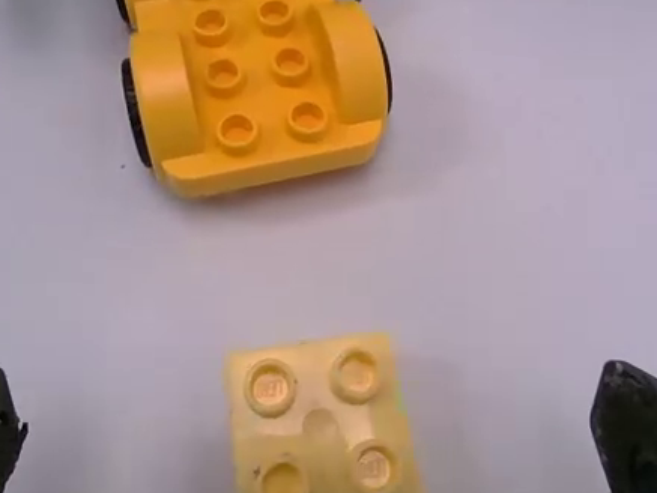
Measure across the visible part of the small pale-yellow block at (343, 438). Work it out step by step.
Actual size ~ 3.1 cm
Endpoints: (233, 447), (409, 433)
Apparent size = sqrt((409 - 233)**2 + (447 - 433)**2) = 177 px
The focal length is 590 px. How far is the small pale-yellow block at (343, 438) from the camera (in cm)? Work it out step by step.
Depth = focal length * actual size / apparent size = 590 * 3.1 / 177 = 10.3 cm
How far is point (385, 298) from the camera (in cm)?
13.7
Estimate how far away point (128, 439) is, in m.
0.121
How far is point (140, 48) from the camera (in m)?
0.130
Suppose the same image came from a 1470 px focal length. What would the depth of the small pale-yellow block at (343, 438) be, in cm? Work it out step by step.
Depth = focal length * actual size / apparent size = 1470 * 3.1 / 177 = 25.7 cm
